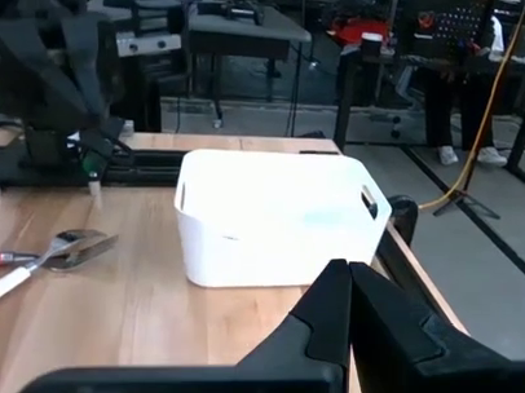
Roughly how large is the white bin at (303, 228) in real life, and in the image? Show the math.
Physical size ≈ 18.8 cm
Opposite edges: (179, 218), (388, 218)
Apparent size = 388 − 179 = 209 px
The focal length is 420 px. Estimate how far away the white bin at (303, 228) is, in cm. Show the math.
Depth = focal length × physical size ÷ apparent size = 420 × 18.8 ÷ 209 = 37.8 cm
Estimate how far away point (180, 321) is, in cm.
34.8
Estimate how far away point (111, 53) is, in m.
0.271
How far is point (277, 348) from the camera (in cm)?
6.2
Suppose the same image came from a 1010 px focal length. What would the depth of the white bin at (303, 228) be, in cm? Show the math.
Depth = focal length × physical size ÷ apparent size = 1010 × 18.8 ÷ 209 = 90.9 cm
